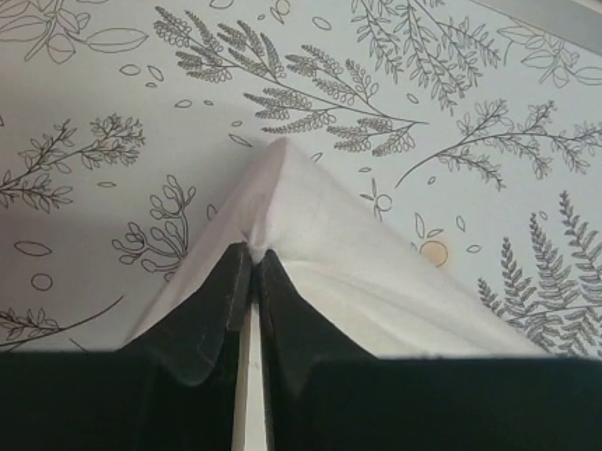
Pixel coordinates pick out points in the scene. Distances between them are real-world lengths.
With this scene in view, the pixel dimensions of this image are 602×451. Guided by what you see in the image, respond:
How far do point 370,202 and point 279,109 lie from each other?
5.0 centimetres

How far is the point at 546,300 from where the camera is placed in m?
0.248

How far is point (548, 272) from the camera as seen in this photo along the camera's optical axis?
0.813 feet

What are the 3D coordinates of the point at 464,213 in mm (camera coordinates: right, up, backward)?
(67, 5, -232)

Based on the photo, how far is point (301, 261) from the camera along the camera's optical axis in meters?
0.201

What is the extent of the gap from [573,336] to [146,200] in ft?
0.636

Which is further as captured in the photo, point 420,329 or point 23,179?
point 420,329

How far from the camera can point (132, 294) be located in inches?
7.26

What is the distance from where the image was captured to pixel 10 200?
6.68 inches

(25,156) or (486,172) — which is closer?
(25,156)

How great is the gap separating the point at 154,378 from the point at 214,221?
0.530 ft

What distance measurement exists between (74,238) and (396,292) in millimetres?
125

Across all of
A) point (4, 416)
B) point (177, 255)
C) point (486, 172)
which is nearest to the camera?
point (4, 416)

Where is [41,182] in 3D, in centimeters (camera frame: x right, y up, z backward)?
(-8.5, 1.4, -17.3)

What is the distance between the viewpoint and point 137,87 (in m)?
0.183

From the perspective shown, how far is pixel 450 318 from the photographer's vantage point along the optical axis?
234 mm

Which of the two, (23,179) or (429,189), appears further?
(429,189)

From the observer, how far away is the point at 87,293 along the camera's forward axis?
7.04 inches

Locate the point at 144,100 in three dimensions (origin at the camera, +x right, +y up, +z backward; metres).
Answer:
(-0.054, 0.043, -0.184)

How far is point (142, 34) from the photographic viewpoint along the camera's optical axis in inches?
7.22

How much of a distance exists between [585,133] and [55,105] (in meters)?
0.224

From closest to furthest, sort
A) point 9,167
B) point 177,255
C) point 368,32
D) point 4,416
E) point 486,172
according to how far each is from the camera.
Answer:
point 4,416 → point 9,167 → point 177,255 → point 368,32 → point 486,172

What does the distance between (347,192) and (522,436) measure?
0.183 m
